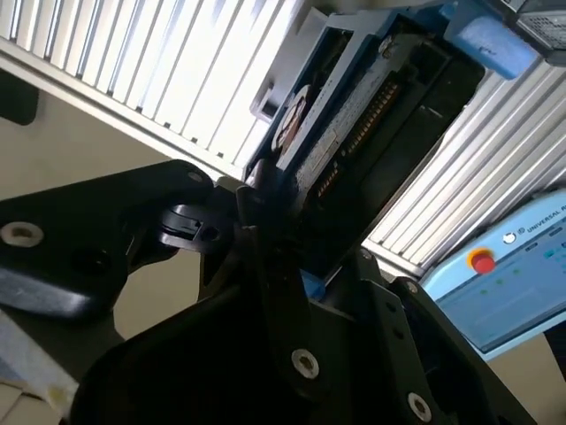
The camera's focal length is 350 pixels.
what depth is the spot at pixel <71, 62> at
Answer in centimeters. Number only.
43.3
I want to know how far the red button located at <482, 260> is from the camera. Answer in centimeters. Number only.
49.4
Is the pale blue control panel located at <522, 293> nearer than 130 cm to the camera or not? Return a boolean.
true
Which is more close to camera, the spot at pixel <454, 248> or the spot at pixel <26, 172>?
spot at pixel <454, 248>
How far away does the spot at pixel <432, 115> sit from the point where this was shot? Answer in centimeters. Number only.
9.5
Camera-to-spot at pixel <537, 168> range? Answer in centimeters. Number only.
47.9
